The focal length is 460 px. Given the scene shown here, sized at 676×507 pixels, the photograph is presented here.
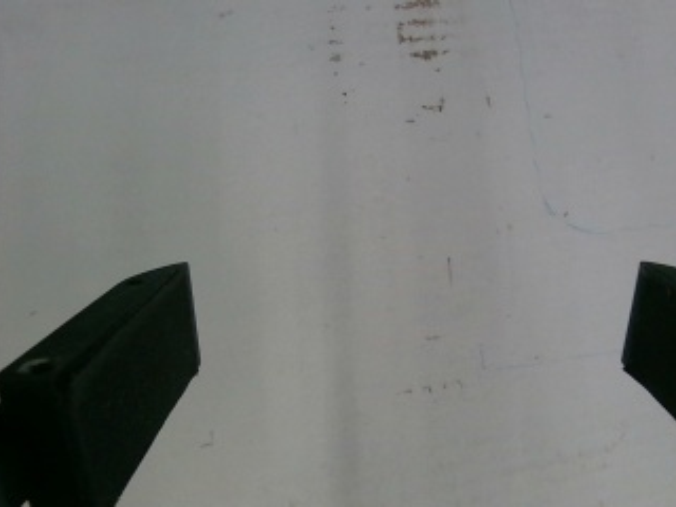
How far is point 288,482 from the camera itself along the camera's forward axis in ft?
0.78

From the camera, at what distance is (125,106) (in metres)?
0.26

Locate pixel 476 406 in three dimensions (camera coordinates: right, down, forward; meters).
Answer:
(0.077, 0.085, 0.250)

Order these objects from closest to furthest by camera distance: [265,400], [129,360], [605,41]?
[129,360] < [265,400] < [605,41]

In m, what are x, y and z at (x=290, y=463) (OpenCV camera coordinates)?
(-0.024, 0.109, 0.240)

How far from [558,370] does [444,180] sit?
0.421ft

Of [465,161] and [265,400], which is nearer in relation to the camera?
[265,400]

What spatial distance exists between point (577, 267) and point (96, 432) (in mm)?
268

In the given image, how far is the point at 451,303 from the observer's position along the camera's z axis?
0.26m

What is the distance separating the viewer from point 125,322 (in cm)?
7.3

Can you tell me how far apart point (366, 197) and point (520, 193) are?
0.09m

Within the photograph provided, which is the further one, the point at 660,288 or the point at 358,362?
the point at 358,362

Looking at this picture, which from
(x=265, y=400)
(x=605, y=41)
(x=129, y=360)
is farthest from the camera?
(x=605, y=41)

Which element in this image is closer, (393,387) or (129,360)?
(129,360)

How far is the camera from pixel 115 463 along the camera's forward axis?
0.227 feet

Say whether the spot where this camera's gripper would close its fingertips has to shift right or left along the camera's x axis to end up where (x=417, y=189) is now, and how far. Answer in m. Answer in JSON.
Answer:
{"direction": "right", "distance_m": 0.030}

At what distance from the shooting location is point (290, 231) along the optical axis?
0.838 feet

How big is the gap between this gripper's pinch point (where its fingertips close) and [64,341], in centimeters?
7.1

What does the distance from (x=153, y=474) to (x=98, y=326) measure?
199 mm

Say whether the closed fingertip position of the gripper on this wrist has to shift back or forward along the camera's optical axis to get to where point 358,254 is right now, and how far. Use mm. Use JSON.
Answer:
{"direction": "forward", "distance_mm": 145}

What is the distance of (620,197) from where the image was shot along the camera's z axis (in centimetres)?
27.4

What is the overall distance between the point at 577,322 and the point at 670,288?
0.664 feet

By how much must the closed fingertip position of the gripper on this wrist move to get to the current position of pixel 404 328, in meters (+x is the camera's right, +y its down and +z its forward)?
(0.021, 0.035, 0.142)

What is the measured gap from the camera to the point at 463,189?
0.874 feet

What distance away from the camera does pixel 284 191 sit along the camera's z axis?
25.8cm

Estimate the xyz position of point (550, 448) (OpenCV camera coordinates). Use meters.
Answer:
(0.120, 0.110, 0.250)

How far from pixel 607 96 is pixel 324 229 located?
0.20 meters
